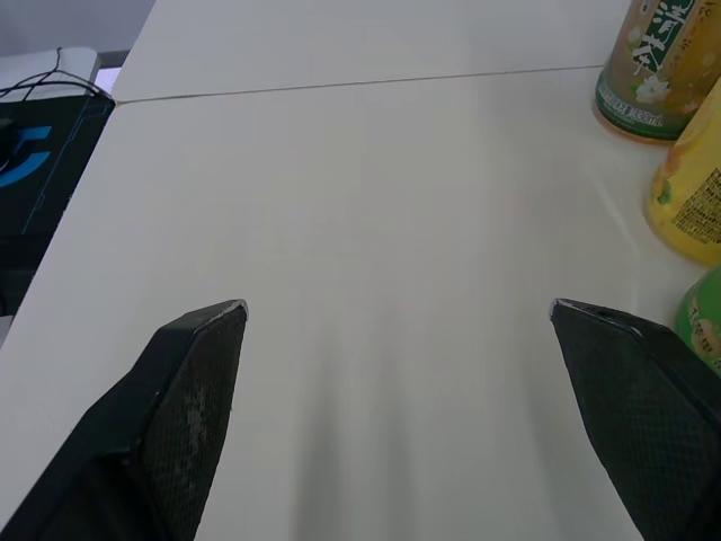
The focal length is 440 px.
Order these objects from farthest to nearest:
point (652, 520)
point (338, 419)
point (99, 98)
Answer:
point (99, 98)
point (338, 419)
point (652, 520)

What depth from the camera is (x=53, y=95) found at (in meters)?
0.616

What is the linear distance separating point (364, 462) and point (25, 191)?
0.558 m

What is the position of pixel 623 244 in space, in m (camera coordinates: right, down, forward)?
(0.119, -0.012, 0.201)

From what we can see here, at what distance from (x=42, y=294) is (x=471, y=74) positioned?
0.273 metres

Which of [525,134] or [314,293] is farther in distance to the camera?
[525,134]

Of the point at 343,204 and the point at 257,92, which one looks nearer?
the point at 343,204

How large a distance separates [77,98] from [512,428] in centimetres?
69.6

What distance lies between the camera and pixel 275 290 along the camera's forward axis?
0.196 meters

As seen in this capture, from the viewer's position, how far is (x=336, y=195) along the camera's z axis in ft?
0.753

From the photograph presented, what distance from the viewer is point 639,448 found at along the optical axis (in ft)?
0.232

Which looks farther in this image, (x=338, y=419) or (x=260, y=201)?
(x=260, y=201)

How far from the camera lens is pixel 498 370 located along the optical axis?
0.548ft

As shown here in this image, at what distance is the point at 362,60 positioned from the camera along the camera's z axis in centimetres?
29.9

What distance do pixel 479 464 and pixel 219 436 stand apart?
10.0cm

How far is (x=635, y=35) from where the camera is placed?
0.681 feet

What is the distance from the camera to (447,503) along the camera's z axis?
14.3cm

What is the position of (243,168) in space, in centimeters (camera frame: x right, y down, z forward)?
(-6.6, -5.7, 24.7)

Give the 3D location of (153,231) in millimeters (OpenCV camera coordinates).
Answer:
(-107, -20, 227)

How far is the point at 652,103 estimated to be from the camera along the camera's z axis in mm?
217

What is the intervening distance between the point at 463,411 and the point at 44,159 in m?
0.603

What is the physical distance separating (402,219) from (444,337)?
2.64 inches

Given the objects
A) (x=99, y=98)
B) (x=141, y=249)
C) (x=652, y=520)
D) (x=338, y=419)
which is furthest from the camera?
(x=99, y=98)
